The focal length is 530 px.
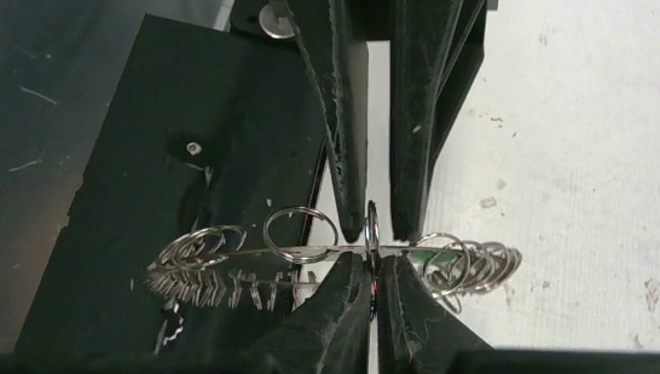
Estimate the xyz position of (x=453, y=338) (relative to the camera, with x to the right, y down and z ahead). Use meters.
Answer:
(0.020, 0.025, 0.084)

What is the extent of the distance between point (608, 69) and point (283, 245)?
0.28m

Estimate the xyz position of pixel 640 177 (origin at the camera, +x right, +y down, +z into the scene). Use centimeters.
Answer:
(21.9, -0.7, 34.9)

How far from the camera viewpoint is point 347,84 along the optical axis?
13.5 centimetres

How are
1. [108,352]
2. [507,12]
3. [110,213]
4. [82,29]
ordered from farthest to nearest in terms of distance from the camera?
[507,12] → [82,29] → [110,213] → [108,352]

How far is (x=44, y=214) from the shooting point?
0.32 metres

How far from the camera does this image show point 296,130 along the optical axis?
34.4 cm

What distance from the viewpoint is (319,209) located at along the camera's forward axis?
12.80 inches

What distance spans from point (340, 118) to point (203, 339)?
202 mm

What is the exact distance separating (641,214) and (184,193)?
0.30 m

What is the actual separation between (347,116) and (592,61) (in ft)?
1.05

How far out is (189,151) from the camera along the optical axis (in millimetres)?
333

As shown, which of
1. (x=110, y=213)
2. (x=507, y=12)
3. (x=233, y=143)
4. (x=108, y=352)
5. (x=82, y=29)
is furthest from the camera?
(x=507, y=12)

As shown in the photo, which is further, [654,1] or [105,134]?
[654,1]

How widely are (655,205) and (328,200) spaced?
8.96 inches

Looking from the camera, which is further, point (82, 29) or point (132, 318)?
point (82, 29)

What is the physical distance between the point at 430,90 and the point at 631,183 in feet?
0.94

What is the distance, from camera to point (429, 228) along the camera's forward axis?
327 mm

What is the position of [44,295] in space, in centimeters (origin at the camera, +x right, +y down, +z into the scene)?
(-15.4, 5.9, 29.9)

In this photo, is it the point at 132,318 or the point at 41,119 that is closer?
the point at 132,318

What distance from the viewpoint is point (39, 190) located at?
32.0 cm

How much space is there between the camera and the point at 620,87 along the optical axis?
37.5 cm

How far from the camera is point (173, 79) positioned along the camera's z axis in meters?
0.35
